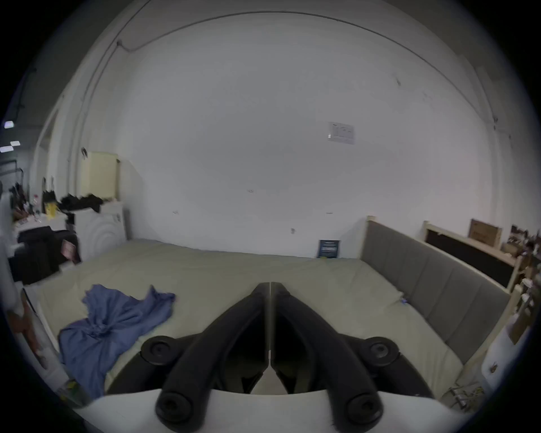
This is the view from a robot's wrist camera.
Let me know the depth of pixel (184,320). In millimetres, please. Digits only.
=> 464
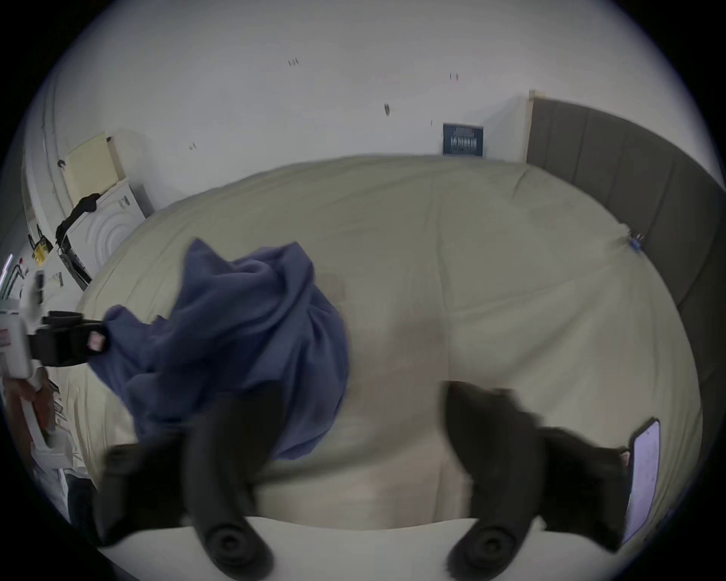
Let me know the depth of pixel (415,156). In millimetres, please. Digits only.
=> 624
